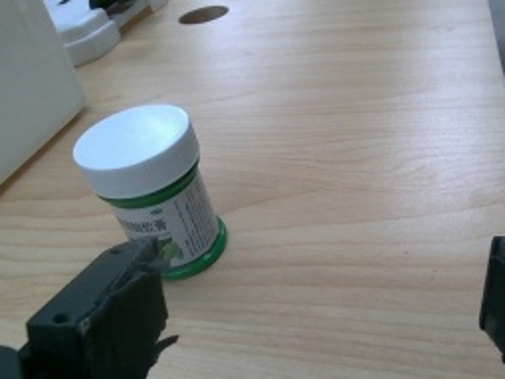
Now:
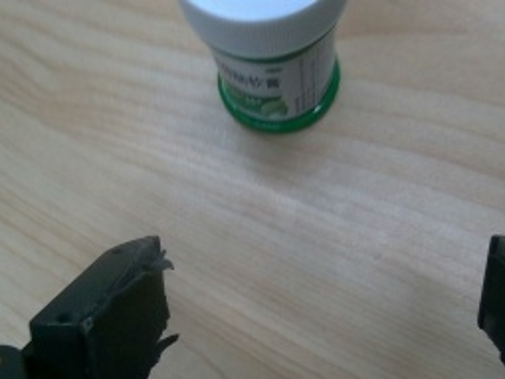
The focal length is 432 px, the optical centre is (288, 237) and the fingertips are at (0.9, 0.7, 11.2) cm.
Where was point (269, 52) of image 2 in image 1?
[147, 189]
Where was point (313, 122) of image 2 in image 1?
[209, 264]
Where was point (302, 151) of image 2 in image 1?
[202, 286]
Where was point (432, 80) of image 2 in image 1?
[296, 220]
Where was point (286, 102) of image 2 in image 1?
[178, 244]
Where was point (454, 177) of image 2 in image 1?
[327, 274]
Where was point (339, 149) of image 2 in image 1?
[232, 277]
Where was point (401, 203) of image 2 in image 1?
[288, 301]
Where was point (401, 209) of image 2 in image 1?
[288, 306]
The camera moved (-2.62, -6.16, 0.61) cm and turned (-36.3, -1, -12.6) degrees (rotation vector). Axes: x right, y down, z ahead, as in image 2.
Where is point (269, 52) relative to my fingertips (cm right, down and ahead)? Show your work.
Match in image 1: (147, 189)
Lens distortion: small
With the camera's turn undone = (147, 189) rotated by (36.3, 1, 12.6) degrees = (161, -205)
Parallax in y = -205 - 52 = -257 px
Pixels from centre = -205 - 237 = -442 px
Depth = (focal length * move down - pixels from centre * move ahead) / parallax = (432 * (-6.16) - (-442) * 0.61) / (-257) = (-2661.12 - (-269.62)) / (-257) = -2391.5 / (-257) = 9.3 cm
Right of the camera = (x - centre x) * depth / focal length = (269 - 288) * 9.3 / 432 = -0.4 cm
Down from the camera = (y - centre y) * depth / focal length = (52 - 237) * 9.3 / 432 = -4.0 cm
Offset = (right, down, depth) - fingertips = (-0.4, -4.0, 9.3) - (0.9, 0.7, 11.2) = (-1.3, -4.7, -1.9) cm
Between the fingers? no
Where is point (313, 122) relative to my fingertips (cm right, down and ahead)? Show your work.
Match in image 1: (209, 264)
Lens distortion: small
With the camera's turn undone = (209, 264) rotated by (36.3, 1, 12.6) degrees = (232, -61)
Parallax in y = -61 - 122 = -183 px
Pixels from centre = -61 - 237 = -298 px
Depth = (focal length * move down - pixels from centre * move ahead) / parallax = (432 * (-6.16) - (-298) * 0.61) / (-183) = (-2661.12 - (-181.78)) / (-183) = -2479.34 / (-183) = 13.5 cm
Right of the camera = (x - centre x) * depth / focal length = (313 - 288) * 13.5 / 432 = 0.8 cm
Down from the camera = (y - centre y) * depth / focal length = (122 - 237) * 13.5 / 432 = -3.6 cm
Offset = (right, down, depth) - fingertips = (0.8, -3.6, 13.5) - (0.9, 0.7, 11.2) = (-0.1, -4.3, 2.3) cm
Between the fingers? no
